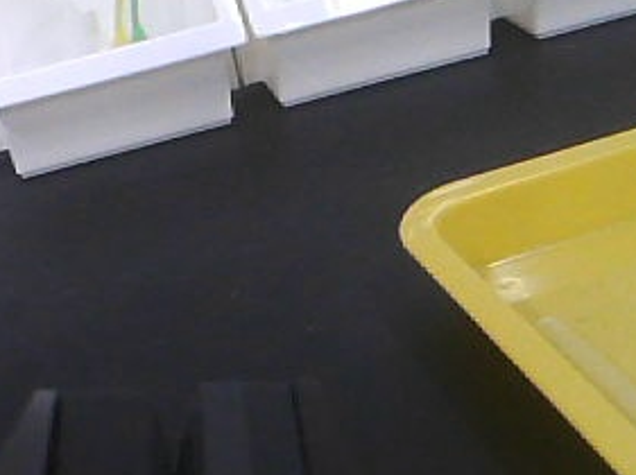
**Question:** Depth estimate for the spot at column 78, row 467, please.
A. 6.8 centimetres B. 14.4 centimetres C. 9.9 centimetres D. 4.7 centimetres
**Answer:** C

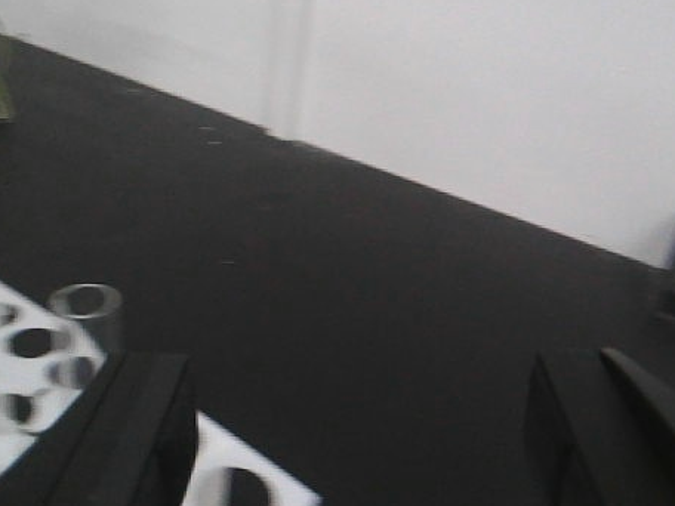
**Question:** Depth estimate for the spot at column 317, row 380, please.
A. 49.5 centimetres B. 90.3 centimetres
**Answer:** A

